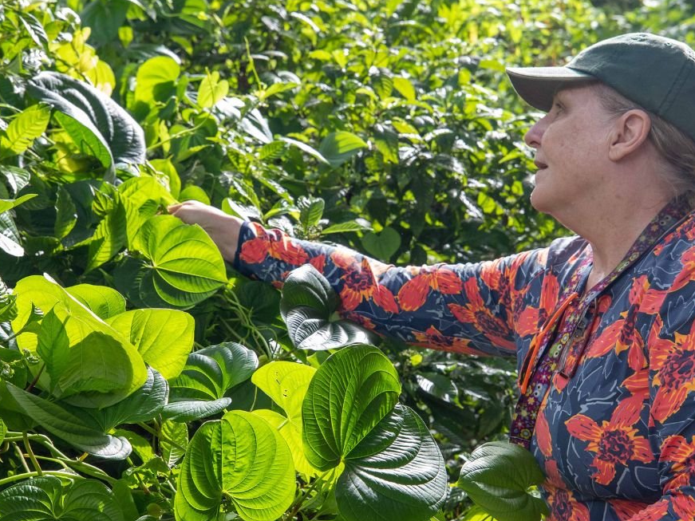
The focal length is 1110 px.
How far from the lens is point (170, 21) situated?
255cm

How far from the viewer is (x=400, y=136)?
7.77ft

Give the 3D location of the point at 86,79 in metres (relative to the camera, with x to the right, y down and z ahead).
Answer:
(-0.47, -0.33, 2.02)

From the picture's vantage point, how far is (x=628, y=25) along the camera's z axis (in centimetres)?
614

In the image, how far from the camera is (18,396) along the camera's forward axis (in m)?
1.09

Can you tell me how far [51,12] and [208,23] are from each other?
1.89ft

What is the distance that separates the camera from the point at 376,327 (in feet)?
6.65

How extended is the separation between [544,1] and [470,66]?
9.03 ft

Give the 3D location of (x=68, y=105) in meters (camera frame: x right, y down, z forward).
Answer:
(-0.43, -0.24, 1.72)

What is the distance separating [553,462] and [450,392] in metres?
0.33

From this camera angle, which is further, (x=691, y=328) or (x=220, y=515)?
(x=691, y=328)

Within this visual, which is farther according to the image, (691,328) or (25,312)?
(691,328)

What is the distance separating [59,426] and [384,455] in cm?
34

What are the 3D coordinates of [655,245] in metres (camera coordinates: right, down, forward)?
(0.49, -0.02, 1.75)

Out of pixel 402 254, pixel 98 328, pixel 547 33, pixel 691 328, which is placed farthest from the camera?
pixel 547 33

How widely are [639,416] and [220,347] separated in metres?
0.62

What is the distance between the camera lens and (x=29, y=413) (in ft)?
3.56

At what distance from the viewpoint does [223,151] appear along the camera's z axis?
2.02 meters

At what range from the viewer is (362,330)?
1867mm

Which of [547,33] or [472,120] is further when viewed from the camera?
[547,33]

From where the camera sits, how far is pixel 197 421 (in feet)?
5.05

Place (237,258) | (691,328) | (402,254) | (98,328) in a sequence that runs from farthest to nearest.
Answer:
(402,254) > (237,258) > (691,328) > (98,328)

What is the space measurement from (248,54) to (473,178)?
0.62 metres
